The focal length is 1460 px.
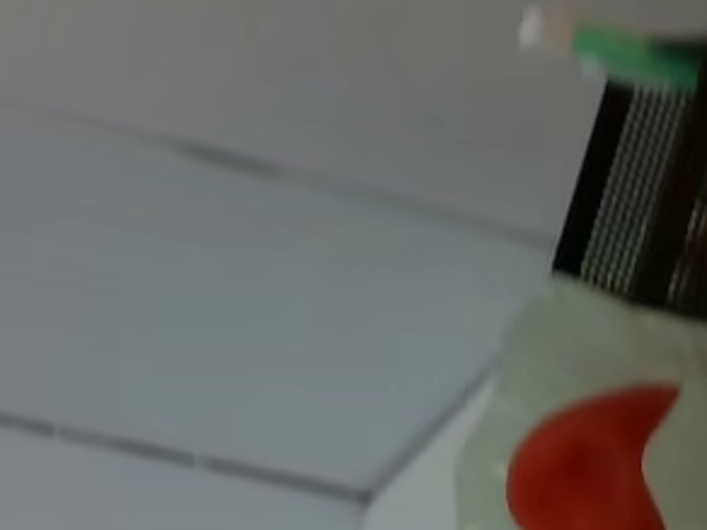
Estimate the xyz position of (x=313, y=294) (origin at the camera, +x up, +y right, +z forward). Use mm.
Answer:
(-15, -21, 781)

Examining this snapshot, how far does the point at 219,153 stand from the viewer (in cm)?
67.4

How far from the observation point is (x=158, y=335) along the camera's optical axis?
2.788ft

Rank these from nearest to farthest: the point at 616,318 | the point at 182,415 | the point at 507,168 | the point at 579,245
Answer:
the point at 579,245
the point at 616,318
the point at 507,168
the point at 182,415

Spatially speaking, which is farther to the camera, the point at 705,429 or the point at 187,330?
the point at 187,330

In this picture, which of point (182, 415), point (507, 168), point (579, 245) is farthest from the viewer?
point (182, 415)

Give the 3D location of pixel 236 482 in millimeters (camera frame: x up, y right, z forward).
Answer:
(-153, -82, 1019)

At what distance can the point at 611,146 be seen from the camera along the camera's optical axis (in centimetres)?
44.0

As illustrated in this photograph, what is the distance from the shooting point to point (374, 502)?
1022 mm

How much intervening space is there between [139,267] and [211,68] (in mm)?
189

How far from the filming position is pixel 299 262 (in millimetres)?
753

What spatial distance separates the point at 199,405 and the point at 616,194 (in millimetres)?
535

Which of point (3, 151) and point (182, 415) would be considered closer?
point (3, 151)

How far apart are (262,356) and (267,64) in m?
0.282

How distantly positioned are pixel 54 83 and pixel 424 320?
250 millimetres

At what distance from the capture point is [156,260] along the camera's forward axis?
0.769m

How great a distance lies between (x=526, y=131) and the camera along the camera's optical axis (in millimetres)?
631

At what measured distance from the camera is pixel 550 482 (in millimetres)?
539

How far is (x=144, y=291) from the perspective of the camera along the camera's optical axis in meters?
0.802

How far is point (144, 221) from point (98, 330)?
140mm

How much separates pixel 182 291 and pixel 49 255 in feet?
0.241

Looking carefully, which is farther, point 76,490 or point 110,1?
point 76,490

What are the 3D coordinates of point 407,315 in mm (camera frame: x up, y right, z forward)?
(-27, 29, 791)
